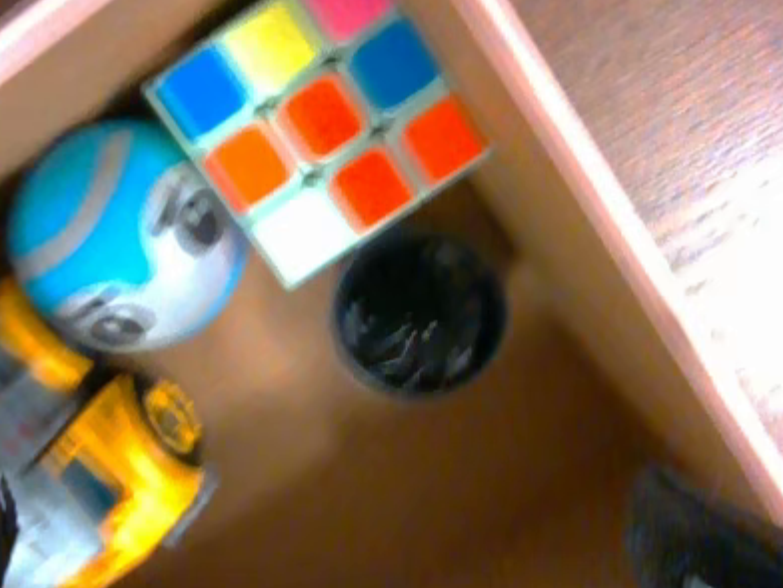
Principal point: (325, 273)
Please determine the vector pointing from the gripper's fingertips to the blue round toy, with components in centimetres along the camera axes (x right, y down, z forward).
(-4.7, -4.2, 6.3)

